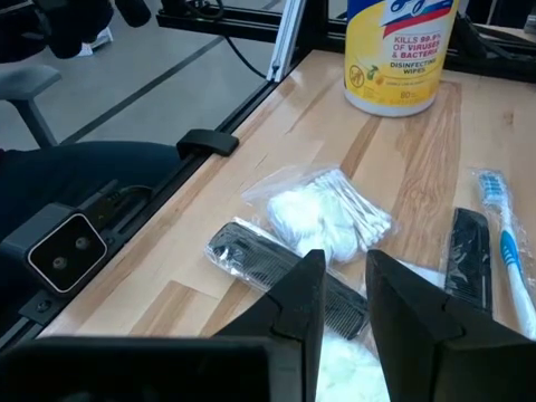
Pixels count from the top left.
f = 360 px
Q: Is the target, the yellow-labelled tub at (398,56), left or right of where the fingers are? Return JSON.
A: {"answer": "right"}
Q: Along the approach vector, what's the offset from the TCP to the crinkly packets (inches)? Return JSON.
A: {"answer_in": 6.1}
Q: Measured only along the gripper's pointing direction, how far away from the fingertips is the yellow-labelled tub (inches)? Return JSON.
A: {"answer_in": 11.3}
